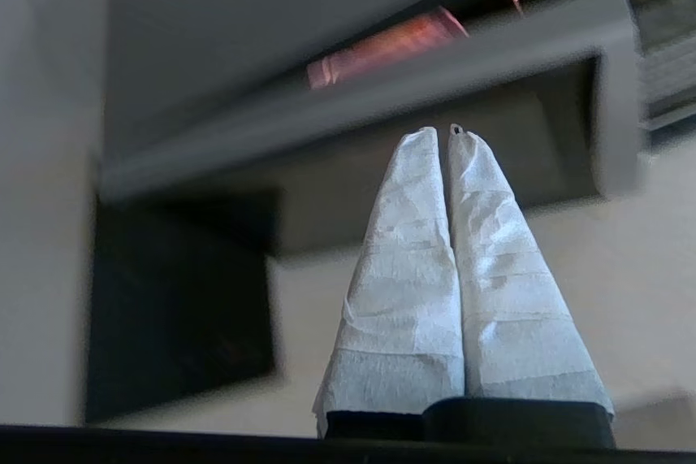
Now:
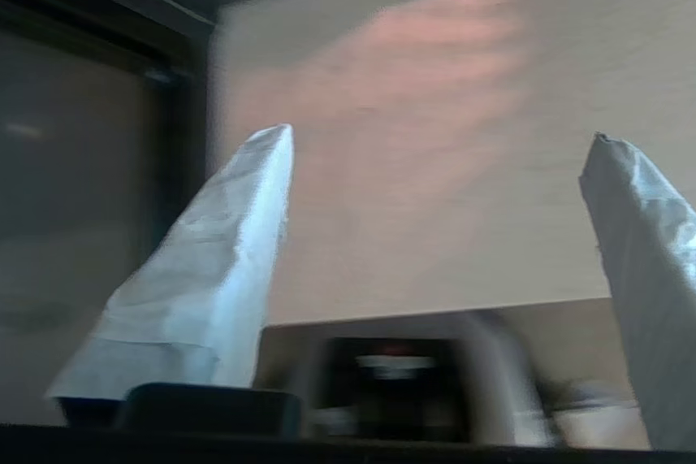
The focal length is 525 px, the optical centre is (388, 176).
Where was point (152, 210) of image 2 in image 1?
[258, 372]
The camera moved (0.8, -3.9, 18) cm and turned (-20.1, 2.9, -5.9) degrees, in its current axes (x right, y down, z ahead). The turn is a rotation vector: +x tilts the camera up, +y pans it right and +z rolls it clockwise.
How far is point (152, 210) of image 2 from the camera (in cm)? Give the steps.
Match in image 1: (258, 372)
Lens distortion: small
With the camera's turn undone = (258, 372) rotated by (20.1, -2.9, 5.9) degrees = (229, 166)
Shift in x = 229 - 152 = 77 px
Pixels from centre = 229 - 388 = -159 px
Depth = (focal length × move right - pixels from centre × move ahead) / shift = (525 × 0.8 - (-159) × 18) / 77 = (420 - (-2862)) / 77 = 3282 / 77 = 42.6 cm
